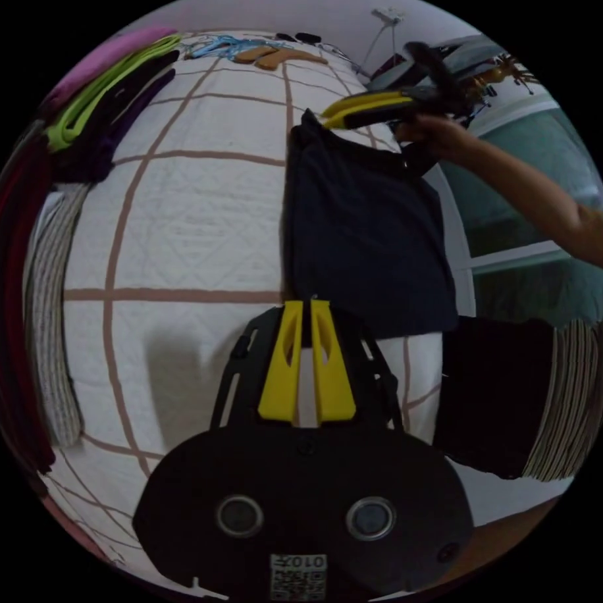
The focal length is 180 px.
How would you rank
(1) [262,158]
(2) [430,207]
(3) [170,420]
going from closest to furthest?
(3) [170,420] < (1) [262,158] < (2) [430,207]

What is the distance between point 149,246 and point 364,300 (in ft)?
0.773

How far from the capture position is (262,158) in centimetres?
19.0

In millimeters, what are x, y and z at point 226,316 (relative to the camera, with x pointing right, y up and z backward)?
(-69, -14, -161)

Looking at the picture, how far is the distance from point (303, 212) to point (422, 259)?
201 millimetres

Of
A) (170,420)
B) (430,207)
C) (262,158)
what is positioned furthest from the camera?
(430,207)

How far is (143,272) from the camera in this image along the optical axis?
138mm

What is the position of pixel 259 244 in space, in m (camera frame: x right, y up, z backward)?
(-0.043, 0.057, -0.178)

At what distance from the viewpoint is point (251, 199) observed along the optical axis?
0.590 ft

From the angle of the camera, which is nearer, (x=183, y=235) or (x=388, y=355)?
(x=183, y=235)

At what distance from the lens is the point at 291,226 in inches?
7.47

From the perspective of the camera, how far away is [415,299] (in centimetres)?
23.5

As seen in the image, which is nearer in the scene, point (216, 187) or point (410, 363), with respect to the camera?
point (216, 187)

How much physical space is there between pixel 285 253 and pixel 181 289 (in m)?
0.108

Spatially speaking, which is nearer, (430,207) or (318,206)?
(318,206)

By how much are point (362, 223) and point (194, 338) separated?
0.747 ft

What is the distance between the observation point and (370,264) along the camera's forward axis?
0.212 m

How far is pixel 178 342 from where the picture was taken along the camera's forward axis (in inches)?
5.68

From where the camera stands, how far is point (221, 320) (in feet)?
0.524

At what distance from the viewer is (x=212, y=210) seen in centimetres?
16.5

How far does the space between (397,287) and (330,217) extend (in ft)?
0.409

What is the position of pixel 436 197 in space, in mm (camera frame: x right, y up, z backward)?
(272, 210, -278)

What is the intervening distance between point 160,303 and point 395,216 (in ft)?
1.036
